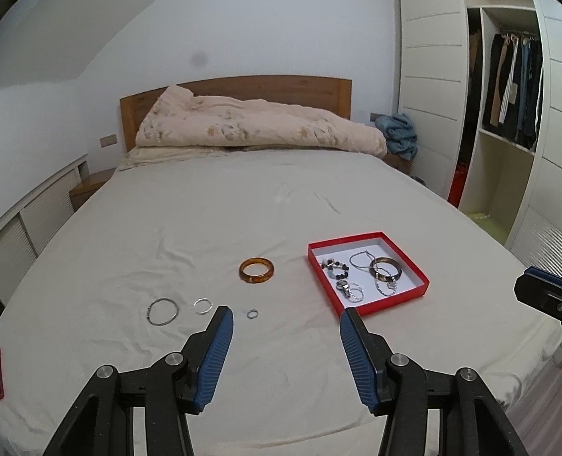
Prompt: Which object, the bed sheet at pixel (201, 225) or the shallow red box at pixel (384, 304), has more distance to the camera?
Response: Of the bed sheet at pixel (201, 225) and the shallow red box at pixel (384, 304), the more distant from the viewpoint is the bed sheet.

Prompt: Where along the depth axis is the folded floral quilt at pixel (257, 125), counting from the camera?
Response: The folded floral quilt at pixel (257, 125) appears at a camera distance of 139.9 centimetres.

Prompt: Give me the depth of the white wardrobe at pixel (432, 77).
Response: The white wardrobe at pixel (432, 77) sits 134.9 centimetres from the camera.

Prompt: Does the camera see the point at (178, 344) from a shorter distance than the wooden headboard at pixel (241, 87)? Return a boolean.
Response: True

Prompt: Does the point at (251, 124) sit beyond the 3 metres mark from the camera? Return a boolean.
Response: False

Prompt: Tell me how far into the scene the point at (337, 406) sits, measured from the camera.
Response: The point at (337, 406) lies at roughly 27.2 centimetres from the camera.

